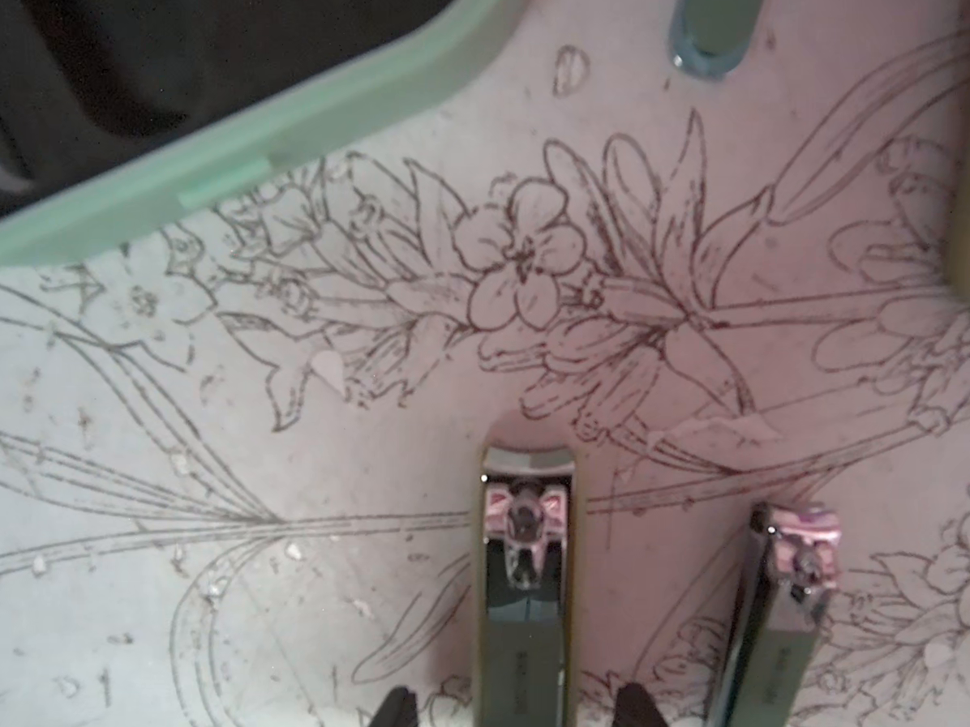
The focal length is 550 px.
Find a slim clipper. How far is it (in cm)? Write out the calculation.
Location: (522, 647)
Edges: (476, 663), (567, 664)
Size in pixels = √((567 - 476)² + (664 - 663)²) = 91 px
Actual size ≈ 1.5 cm
Distance from the camera = focal length × actual size / size in pixels = 550 × 1.5 / 91 = 9.1 cm
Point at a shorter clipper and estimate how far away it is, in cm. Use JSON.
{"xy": [774, 647], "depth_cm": 9.4}
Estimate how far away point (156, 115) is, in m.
0.071
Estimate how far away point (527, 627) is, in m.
0.089
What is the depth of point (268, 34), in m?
0.070
